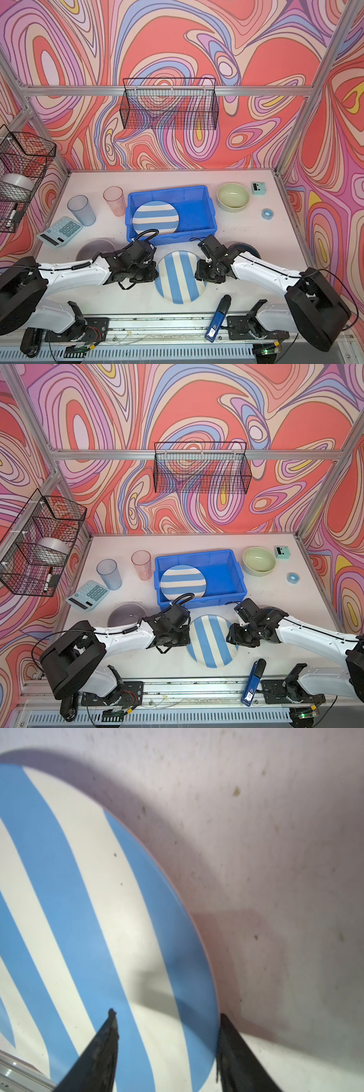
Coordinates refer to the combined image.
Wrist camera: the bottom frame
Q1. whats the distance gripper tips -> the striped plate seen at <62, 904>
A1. 3 in

